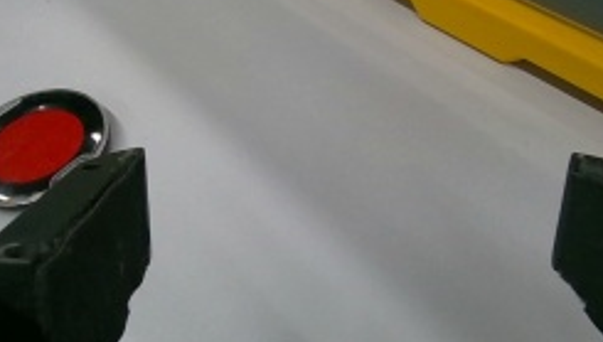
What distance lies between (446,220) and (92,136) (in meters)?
0.147

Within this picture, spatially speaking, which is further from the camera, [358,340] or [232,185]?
[232,185]

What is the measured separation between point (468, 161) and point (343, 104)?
2.32 inches

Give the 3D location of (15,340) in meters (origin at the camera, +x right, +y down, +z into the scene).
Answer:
(-0.034, 0.020, 0.066)

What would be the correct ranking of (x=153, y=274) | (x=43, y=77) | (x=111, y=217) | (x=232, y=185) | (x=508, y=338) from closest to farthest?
(x=111, y=217)
(x=508, y=338)
(x=153, y=274)
(x=232, y=185)
(x=43, y=77)

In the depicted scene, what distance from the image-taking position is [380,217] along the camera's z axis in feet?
0.655

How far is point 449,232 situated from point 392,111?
0.202 feet

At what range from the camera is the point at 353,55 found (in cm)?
25.4

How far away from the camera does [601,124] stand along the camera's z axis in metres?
0.218

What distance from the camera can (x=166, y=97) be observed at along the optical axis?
0.811 feet

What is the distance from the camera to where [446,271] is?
185mm

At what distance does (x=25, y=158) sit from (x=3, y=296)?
174 mm

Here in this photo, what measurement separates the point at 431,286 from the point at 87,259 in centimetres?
13.3

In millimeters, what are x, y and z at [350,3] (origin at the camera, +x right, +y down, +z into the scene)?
(26, -89, 279)

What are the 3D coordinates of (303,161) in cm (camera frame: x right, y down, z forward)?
(0.1, -0.4, 21.8)

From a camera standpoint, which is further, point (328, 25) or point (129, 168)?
point (328, 25)

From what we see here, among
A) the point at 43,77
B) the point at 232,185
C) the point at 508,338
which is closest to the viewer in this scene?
the point at 508,338

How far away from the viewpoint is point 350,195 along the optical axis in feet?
0.676

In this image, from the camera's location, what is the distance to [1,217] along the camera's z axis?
212 mm

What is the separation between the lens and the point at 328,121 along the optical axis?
230 millimetres

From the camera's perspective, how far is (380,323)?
0.176 m

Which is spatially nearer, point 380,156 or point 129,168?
point 129,168

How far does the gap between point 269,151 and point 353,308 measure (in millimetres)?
75
